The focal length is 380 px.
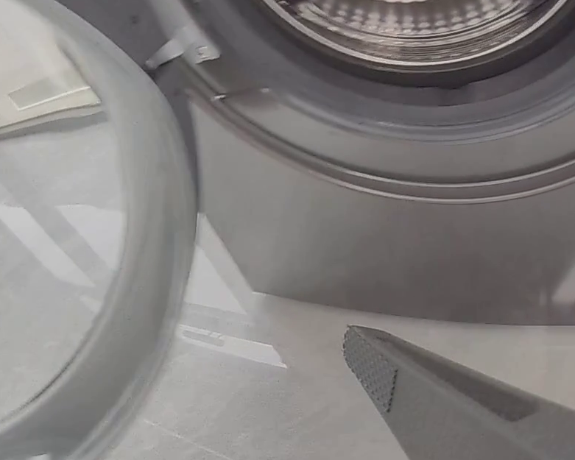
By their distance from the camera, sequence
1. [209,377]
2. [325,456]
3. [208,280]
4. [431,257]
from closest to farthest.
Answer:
[431,257]
[325,456]
[209,377]
[208,280]

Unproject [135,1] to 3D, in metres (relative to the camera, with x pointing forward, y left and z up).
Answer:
(0.223, 0.100, 0.160)

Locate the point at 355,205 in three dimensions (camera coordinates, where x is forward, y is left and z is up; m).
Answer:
(0.369, -0.063, 0.021)

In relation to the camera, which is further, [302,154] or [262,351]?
[262,351]

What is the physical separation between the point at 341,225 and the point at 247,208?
0.10 metres

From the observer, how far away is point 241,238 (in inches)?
19.16

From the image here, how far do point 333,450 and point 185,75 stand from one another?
1.443ft

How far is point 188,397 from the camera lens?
0.54 m

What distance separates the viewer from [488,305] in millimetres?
444

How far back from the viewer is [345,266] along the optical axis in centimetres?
46.3

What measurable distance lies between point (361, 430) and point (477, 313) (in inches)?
7.29

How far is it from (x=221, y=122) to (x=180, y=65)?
0.06 m

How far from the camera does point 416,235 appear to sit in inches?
15.07

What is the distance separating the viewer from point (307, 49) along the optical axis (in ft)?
1.01

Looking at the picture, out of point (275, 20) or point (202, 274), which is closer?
point (275, 20)

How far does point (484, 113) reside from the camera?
26.0 cm

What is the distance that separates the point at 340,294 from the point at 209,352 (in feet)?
0.71

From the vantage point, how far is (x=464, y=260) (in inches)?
15.46

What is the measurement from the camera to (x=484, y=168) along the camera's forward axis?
0.970 feet

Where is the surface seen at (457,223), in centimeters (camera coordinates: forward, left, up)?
(35.3, -15.2, 0.1)

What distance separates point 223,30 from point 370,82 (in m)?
0.13

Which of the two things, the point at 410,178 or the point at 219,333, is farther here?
the point at 219,333

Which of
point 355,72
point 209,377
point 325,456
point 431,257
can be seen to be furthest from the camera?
point 209,377
